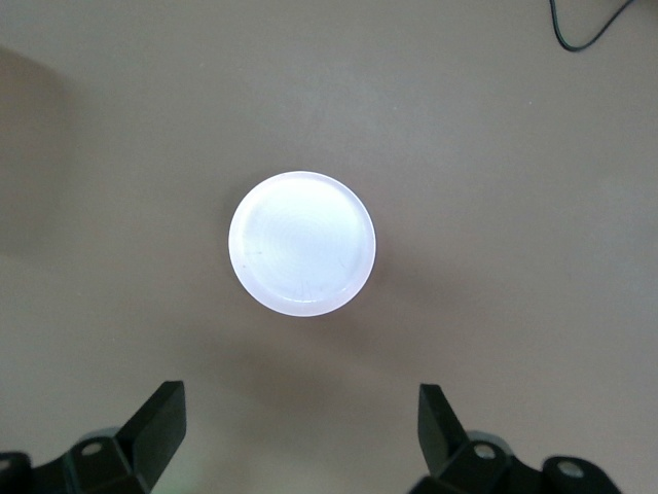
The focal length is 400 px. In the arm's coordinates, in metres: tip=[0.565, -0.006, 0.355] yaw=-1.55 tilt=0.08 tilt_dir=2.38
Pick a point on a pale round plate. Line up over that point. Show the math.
Pale round plate: pixel (302, 232)
Going straight down, the gripper lands at: (335, 247)
Gap right in the picture: about -0.042 m
Gap up in the picture: about 0.021 m
Picture right, in the arm's axes = (cos(yaw), sin(yaw)) = (cos(-1.55), sin(-1.55)) = (0.021, -1.000)
Picture up, in the arm's axes = (-sin(yaw), cos(yaw)) = (1.000, 0.021)
Move = gap right * picture right + gap up * picture up = -0.042 * (0.021, -1.000) + 0.021 * (1.000, 0.021) = (0.020, 0.042) m
Goal = tip + move = (0.565, -0.006) + (0.020, 0.042) = (0.585, 0.036) m
Distance to move = sqrt(0.020^2 + 0.042^2) = 0.047 m
Lined up already (within 0.02 m)? 0.047 >= 0.02, so no
